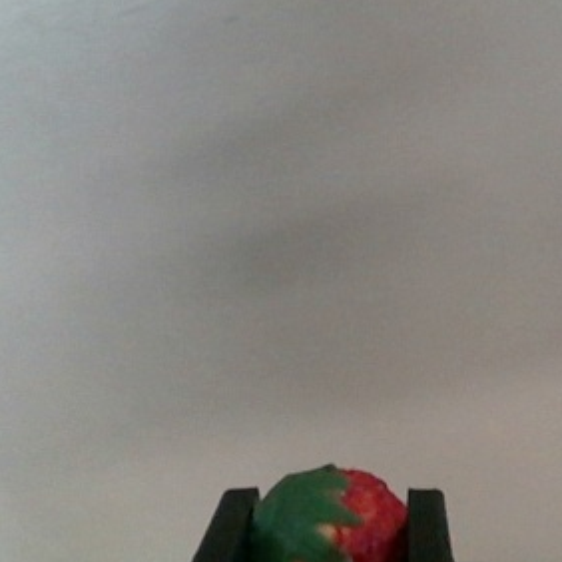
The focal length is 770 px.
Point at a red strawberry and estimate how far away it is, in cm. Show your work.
Location: (327, 541)
Opposite edges: (256, 561), (405, 556)
Span in pixels = √((405 - 256)² + (561 - 556)²) = 149 px
Physical span ≈ 2.7 cm
Depth = focal length × physical span / span in pixels = 770 × 2.7 / 149 = 14.0 cm
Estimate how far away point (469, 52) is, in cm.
30.2
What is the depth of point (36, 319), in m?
0.42
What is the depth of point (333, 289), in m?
0.37
